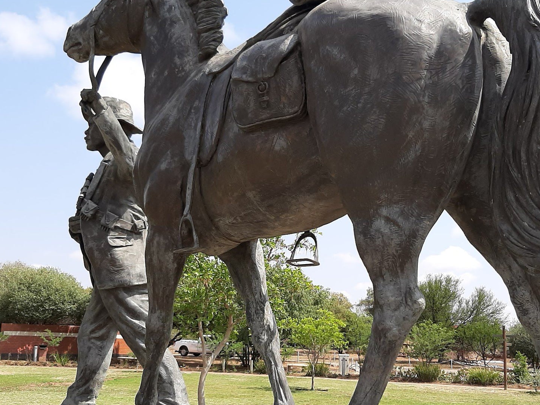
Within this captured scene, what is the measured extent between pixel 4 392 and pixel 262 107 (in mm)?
15242

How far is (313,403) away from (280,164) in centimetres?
1399

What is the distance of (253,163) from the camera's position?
3071 mm

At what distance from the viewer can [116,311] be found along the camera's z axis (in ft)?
16.3

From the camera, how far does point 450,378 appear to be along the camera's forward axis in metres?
25.5

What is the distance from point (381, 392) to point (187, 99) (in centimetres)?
215

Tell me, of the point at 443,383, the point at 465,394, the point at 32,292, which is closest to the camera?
the point at 465,394

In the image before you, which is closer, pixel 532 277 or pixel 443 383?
pixel 532 277

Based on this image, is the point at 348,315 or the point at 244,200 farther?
the point at 348,315

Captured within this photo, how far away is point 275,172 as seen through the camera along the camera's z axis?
118 inches

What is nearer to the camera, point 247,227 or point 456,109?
point 456,109

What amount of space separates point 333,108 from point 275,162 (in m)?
0.45

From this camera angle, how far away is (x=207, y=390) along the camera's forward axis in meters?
18.5

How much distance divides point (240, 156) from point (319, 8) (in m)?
0.86

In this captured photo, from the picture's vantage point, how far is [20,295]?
35.8 m

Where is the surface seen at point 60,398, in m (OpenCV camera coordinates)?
(-5.08, 4.75, 13.91)

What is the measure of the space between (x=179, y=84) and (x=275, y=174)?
130cm

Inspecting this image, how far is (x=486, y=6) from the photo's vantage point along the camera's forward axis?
8.80ft

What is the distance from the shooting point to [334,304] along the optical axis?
54.0m

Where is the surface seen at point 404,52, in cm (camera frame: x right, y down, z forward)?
(60, -66, 257)

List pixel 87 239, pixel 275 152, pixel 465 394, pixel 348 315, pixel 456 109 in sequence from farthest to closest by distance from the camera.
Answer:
pixel 348 315 > pixel 465 394 > pixel 87 239 > pixel 275 152 > pixel 456 109

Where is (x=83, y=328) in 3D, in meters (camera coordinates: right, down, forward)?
(-1.72, 1.17, 5.33)

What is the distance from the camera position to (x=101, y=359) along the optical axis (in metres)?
5.34
